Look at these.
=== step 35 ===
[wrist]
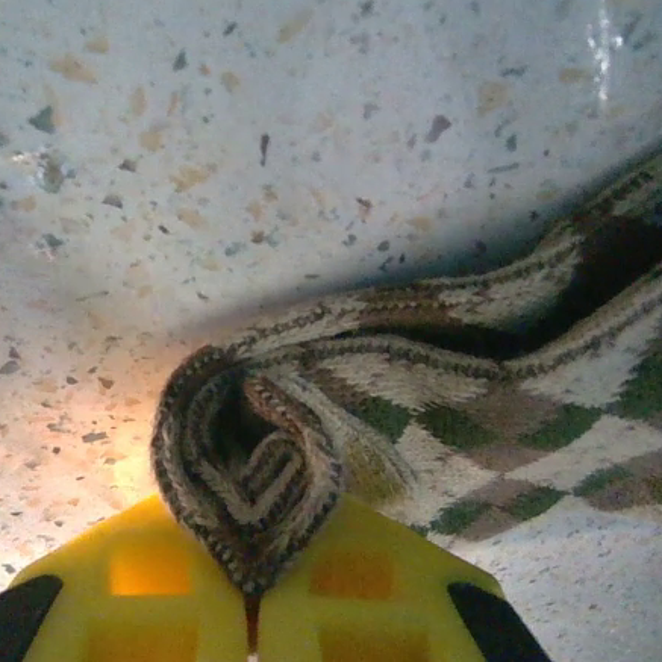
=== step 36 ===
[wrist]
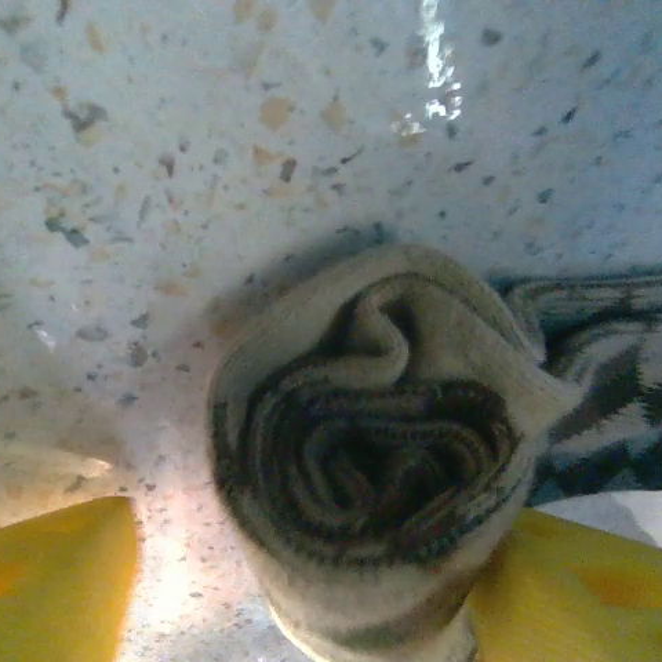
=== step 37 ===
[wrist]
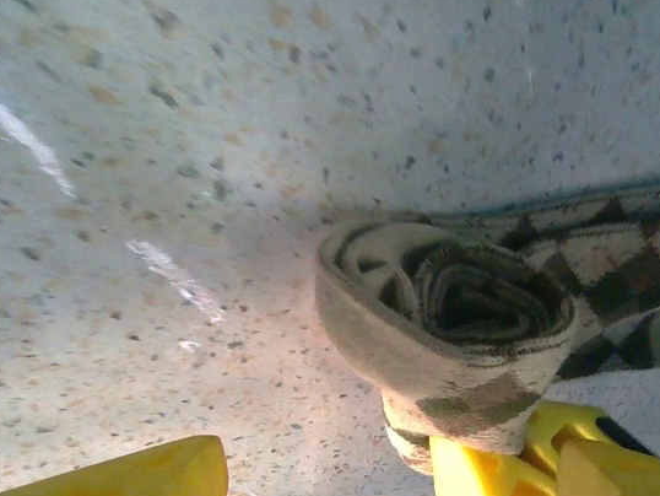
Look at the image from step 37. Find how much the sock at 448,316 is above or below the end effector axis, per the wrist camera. 0.5 inches up
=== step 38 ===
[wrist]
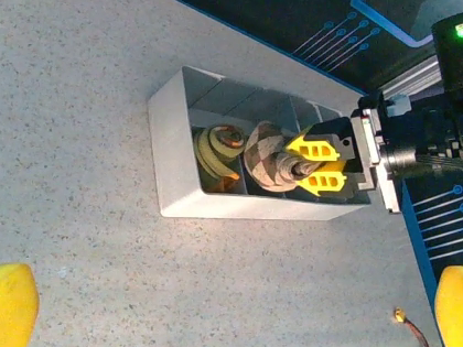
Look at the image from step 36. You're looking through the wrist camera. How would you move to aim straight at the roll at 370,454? 0.4 inches to the right and 0.8 inches up
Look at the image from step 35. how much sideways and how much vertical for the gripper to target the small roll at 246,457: 0.0 inches to the left and 0.4 inches up
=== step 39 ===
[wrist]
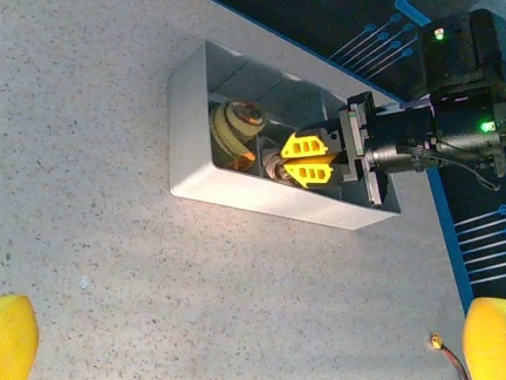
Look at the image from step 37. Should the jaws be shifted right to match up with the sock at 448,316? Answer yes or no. yes
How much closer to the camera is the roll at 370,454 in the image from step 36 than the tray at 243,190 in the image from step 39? 15.7 inches
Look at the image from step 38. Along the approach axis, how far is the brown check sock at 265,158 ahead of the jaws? about 12.2 inches
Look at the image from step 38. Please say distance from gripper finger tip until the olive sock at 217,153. about 13.7 inches
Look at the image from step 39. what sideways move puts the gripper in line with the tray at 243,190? 0.3 inches to the left
